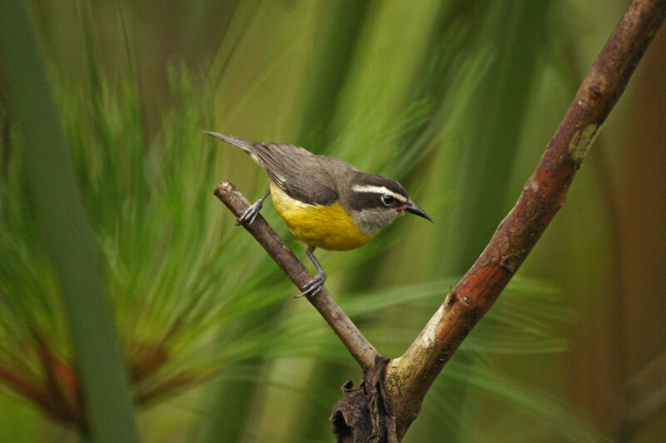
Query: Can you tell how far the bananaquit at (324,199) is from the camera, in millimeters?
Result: Roughly 561 millimeters.
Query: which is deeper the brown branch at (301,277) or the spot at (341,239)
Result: The spot at (341,239) sits farther back.
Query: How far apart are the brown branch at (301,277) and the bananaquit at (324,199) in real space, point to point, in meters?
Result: Close to 0.130 meters.
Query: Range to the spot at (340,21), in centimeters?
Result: I'd say 54.3 centimeters.
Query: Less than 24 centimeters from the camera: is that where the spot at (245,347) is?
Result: no
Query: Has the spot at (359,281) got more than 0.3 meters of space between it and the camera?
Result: yes
